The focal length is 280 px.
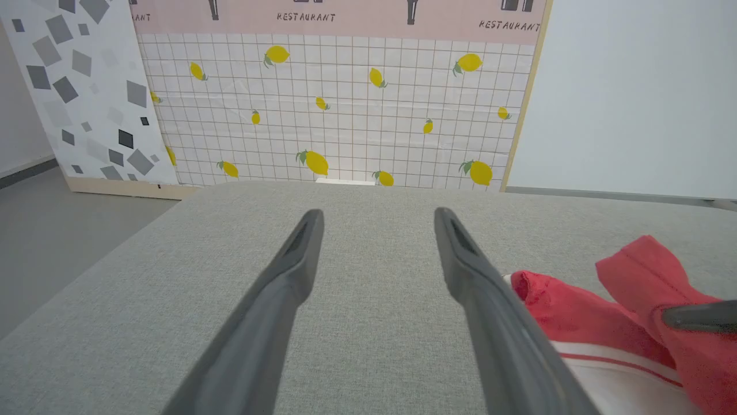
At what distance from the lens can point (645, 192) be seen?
1.154 m

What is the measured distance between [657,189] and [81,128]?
7.807 feet

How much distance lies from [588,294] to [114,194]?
5.401ft

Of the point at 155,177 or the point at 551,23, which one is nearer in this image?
the point at 551,23

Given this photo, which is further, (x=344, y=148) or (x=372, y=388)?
(x=344, y=148)

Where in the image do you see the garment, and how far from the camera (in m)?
(576, 312), 0.223 m

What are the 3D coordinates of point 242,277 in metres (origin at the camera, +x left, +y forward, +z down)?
(0.133, 0.299, 0.086)

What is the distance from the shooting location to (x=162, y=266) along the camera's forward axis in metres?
0.318

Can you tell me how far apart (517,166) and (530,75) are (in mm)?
418

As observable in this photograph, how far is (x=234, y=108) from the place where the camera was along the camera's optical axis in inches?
38.17

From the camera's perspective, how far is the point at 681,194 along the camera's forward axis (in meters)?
1.141

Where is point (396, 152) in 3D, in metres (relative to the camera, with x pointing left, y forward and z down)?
(-0.103, 0.988, -0.157)

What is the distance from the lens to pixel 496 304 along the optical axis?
0.068 meters

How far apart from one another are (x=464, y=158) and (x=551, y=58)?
465mm

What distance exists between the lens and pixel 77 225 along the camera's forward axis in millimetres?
1033

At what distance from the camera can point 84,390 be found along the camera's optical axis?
7.85 inches

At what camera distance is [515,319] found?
2.49 inches

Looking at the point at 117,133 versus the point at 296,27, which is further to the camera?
the point at 117,133
